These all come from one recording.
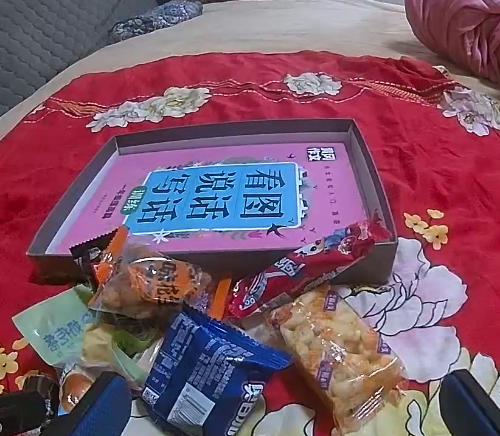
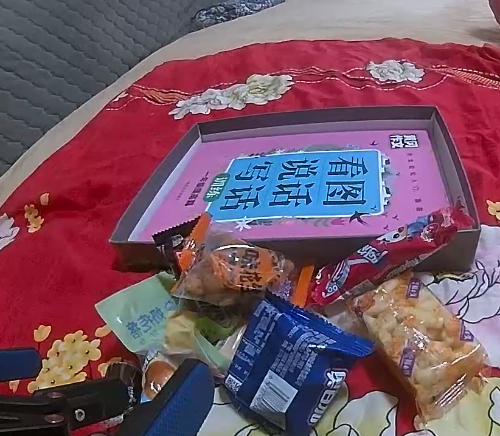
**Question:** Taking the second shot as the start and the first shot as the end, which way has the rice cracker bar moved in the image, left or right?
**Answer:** Left

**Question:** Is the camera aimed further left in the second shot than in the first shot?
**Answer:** Yes

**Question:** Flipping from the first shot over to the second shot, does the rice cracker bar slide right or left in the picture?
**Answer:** Right

